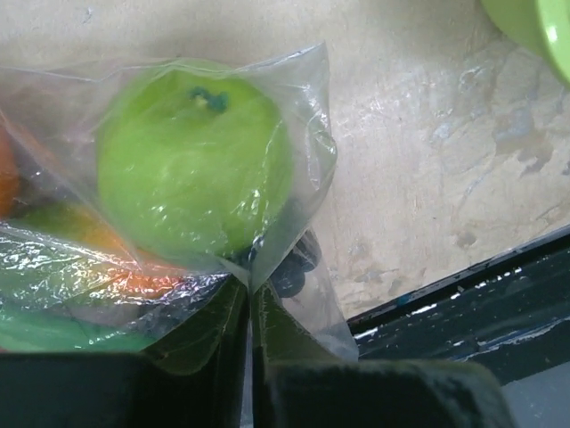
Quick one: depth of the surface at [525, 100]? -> Roughly 22.4 centimeters.
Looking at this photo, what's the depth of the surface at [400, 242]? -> Roughly 25.7 centimeters.
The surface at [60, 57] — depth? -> Roughly 18.2 centimeters.
